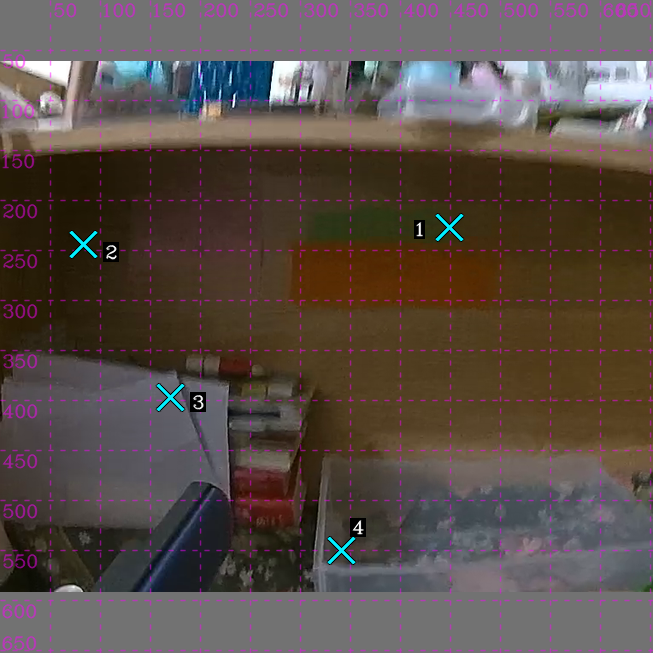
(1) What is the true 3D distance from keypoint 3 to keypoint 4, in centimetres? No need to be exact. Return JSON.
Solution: {"result_cm": 19}
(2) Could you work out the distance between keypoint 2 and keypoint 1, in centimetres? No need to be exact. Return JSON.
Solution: {"result_cm": 38}
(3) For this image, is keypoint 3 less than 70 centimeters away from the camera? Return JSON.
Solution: {"result": true}
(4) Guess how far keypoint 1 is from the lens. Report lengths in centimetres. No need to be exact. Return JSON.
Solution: {"result_cm": 49}
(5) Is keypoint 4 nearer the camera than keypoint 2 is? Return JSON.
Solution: {"result": true}
